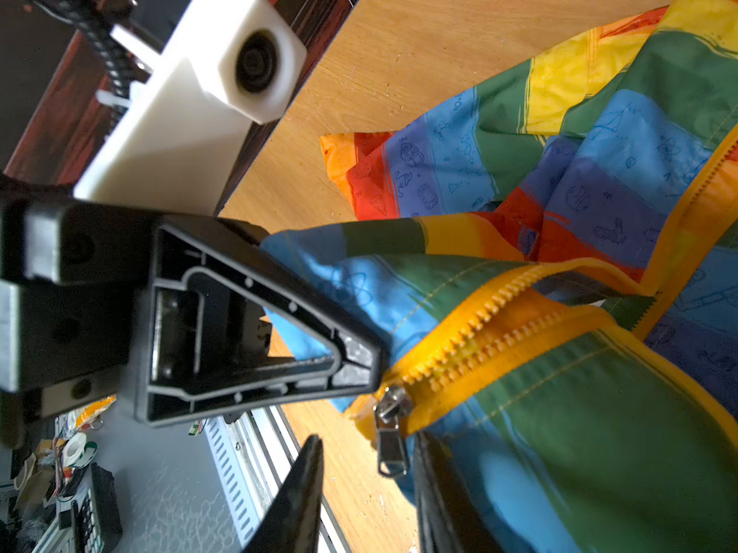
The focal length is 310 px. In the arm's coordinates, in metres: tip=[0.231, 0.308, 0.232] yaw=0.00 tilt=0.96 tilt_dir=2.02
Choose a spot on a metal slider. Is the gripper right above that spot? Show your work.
Metal slider: at (393, 408)
Going straight down, the gripper lands at: (359, 449)
Error right in the picture ≈ 0.013 m
Error up in the picture ≈ 0.011 m
Picture right, in the arm's axes = (cos(yaw), sin(yaw)) = (cos(0.00), sin(0.00)) = (1.000, 0.000)
Picture up, in the arm's axes = (-sin(yaw), cos(yaw)) = (0.000, 1.000)
Move = error right * picture right + error up * picture up = 0.013 * (1.000, 0.000) + 0.011 * (0.000, 1.000) = (0.013, 0.011) m
Target = tip + move = (0.231, 0.308) + (0.013, 0.011) = (0.244, 0.319) m
Distance to move = sqrt(0.013^2 + 0.011^2) = 0.017 m
Lined up (within 0.02 m)? 0.017 < 0.02, so yes
